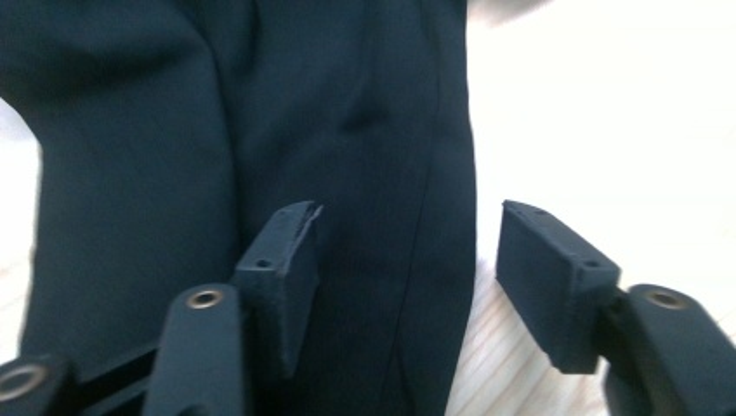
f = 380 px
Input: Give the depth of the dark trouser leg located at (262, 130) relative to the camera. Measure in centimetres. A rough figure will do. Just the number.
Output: 13
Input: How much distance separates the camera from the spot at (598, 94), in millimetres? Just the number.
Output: 147
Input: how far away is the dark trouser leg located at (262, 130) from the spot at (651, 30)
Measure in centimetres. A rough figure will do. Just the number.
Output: 17
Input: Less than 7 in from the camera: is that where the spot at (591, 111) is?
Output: yes
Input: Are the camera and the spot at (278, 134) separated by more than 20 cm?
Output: no
